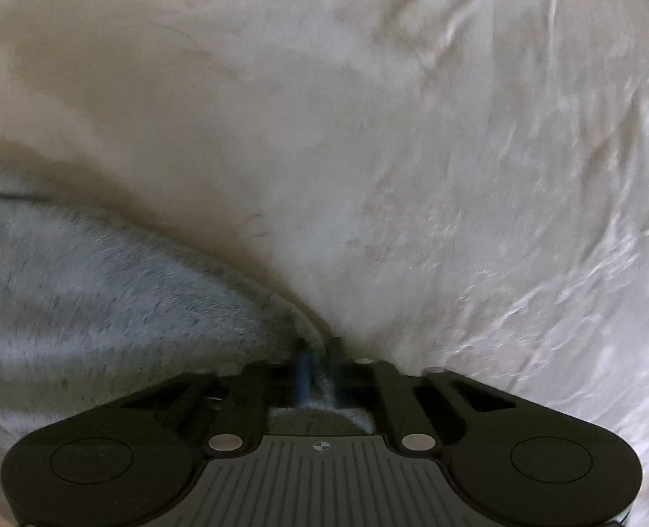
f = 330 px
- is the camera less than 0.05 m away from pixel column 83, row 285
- no
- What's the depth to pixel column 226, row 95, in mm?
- The camera is 133 mm from pixel column 226, row 95.
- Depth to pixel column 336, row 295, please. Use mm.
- Around 147 mm.
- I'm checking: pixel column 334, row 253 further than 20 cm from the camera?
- no
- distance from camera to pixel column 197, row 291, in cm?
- Roughly 13.2 cm.
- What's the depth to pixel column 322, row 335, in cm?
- I'd estimate 14.6 cm.
